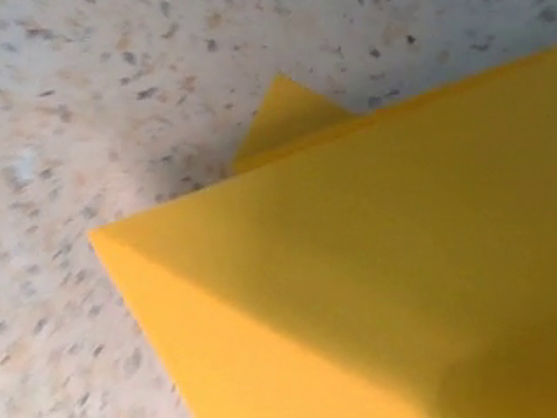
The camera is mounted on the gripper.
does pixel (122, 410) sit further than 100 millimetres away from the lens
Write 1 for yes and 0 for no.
1
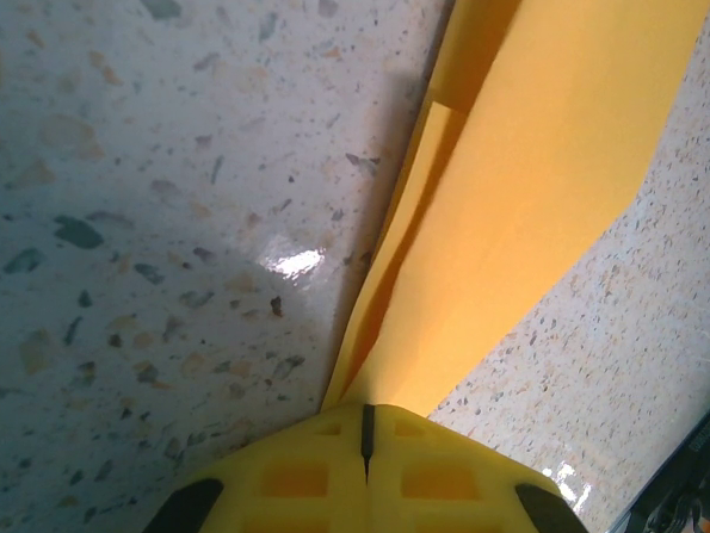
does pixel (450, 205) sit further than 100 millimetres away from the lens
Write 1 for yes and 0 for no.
0
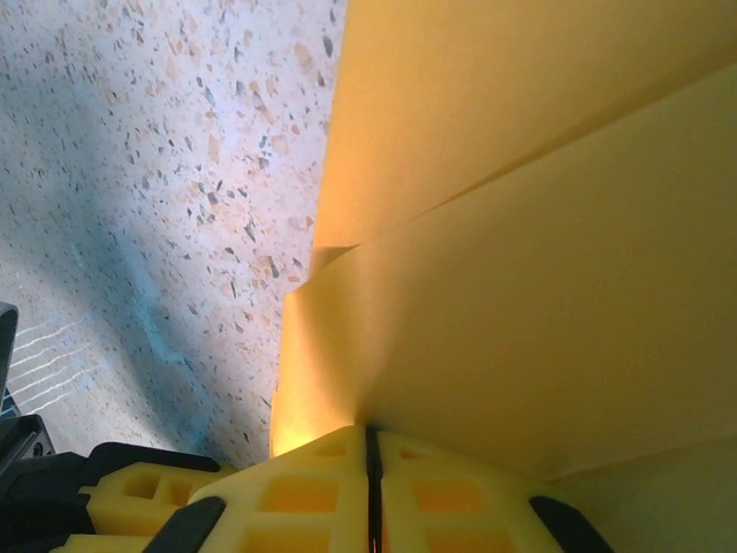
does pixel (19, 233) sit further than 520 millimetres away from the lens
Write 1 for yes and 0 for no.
0
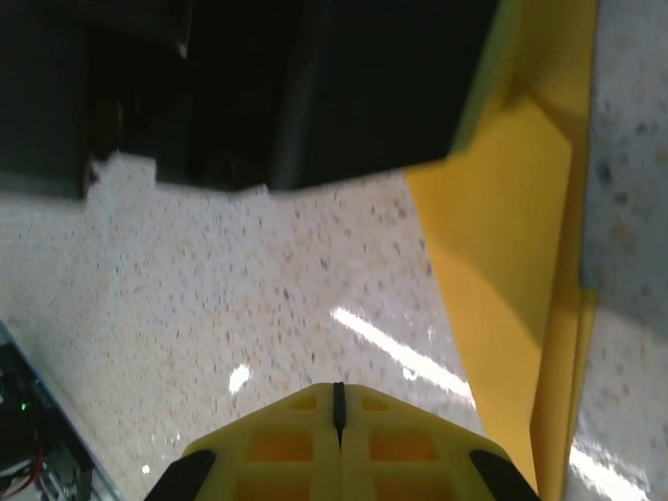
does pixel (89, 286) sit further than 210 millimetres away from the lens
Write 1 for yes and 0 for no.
1
